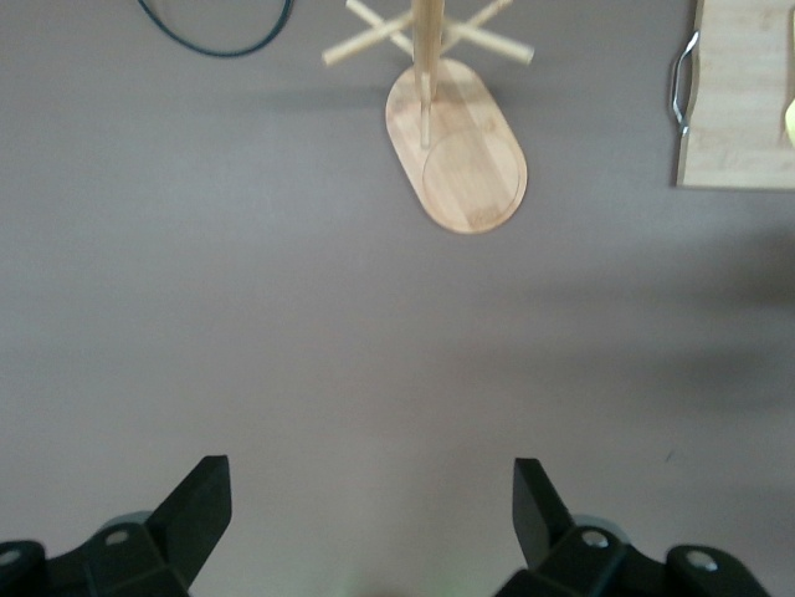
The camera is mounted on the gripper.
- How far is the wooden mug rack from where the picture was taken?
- Roughly 595 mm.
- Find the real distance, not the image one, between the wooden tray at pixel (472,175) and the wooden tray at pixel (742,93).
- Roughly 329 mm.
